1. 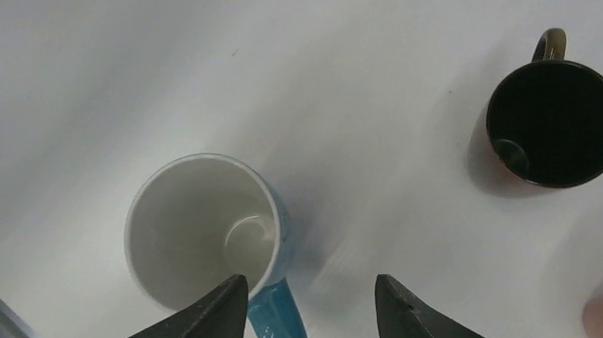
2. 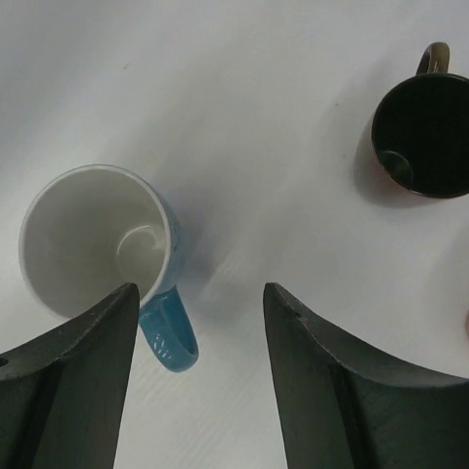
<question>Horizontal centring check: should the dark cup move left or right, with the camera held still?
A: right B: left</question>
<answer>B</answer>
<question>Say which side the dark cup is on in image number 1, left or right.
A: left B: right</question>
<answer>B</answer>
